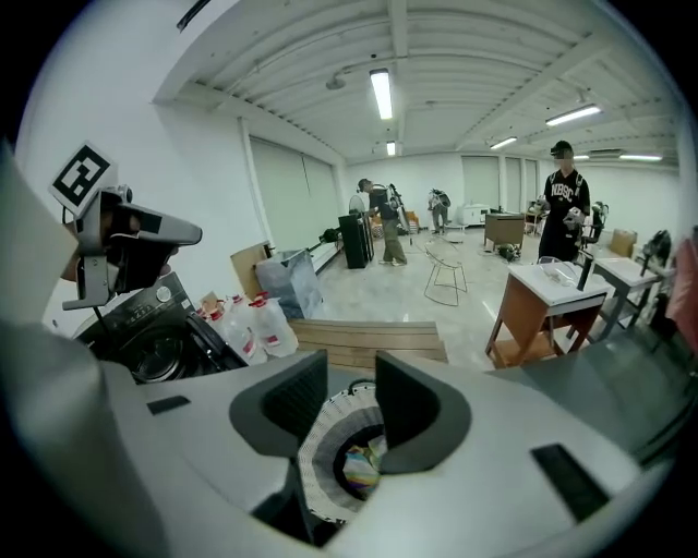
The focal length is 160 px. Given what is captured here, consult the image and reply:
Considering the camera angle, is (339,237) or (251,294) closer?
(251,294)

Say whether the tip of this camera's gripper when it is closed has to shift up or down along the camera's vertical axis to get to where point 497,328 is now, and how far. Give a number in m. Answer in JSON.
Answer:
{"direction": "down", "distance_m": 0.360}

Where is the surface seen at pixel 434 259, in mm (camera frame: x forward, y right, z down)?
(3066, 1624, -248)

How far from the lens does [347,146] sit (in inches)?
161.88

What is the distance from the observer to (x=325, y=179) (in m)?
4.480

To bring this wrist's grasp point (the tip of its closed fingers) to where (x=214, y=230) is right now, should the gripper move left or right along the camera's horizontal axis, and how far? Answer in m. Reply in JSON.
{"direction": "left", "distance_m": 1.385}

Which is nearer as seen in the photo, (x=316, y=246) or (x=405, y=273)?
(x=405, y=273)

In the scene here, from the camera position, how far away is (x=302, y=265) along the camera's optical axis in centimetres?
193.6

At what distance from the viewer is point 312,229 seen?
3.682 m

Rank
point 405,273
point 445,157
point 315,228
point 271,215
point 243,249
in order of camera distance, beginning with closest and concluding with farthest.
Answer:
point 243,249, point 271,215, point 405,273, point 315,228, point 445,157

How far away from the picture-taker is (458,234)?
413.2cm

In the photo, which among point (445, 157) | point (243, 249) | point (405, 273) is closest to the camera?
point (243, 249)

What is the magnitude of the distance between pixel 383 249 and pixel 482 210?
4.004m

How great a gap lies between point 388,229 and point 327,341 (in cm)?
212.5

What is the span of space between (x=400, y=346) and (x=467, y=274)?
1935 mm

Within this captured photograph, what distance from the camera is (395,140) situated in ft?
12.483

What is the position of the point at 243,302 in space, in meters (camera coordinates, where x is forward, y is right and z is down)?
(1.248, -0.922, 0.255)

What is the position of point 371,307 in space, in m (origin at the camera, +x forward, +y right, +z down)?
(2.040, 0.239, 0.445)

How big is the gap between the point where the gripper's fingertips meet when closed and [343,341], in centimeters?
143.9

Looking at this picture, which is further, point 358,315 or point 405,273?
point 405,273

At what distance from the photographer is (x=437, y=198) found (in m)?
4.331

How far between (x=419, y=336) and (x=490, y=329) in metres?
0.776

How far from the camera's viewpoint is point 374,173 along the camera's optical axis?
210.86 inches

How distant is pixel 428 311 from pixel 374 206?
1.946 m

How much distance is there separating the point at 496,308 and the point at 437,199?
153.22 inches

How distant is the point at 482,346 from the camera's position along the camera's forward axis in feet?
3.826

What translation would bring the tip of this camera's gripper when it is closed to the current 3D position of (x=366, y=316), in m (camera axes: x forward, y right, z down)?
(1.785, 0.179, 0.464)
